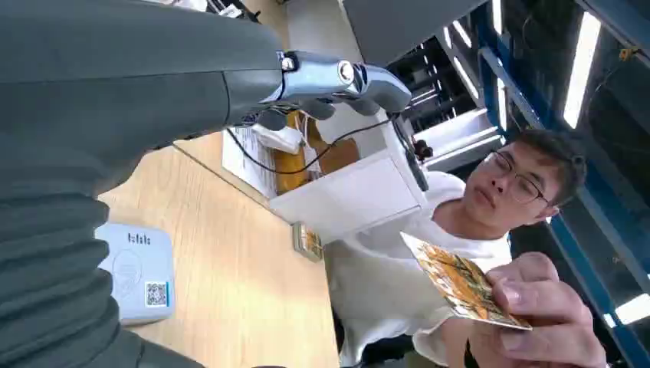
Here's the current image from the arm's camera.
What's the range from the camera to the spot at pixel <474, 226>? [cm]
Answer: approx. 68.3 centimeters
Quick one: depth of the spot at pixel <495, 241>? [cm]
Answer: approx. 67.9 centimeters
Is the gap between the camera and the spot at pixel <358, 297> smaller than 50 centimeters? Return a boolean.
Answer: false
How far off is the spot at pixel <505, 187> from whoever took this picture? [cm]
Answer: approx. 61.6 centimeters
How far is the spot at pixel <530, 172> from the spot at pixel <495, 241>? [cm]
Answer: approx. 16.5 centimeters
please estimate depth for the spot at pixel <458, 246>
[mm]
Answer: approx. 682 millimeters
